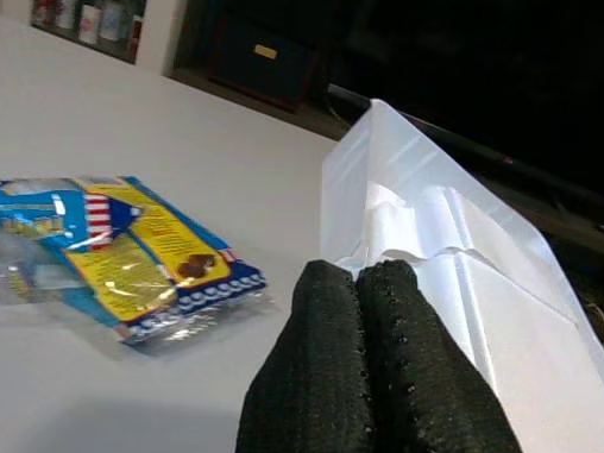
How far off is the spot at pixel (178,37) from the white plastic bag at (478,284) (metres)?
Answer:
1.061
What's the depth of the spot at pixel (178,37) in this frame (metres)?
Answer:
1.058
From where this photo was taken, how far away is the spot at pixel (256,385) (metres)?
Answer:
0.065
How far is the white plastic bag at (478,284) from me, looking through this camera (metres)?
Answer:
0.137
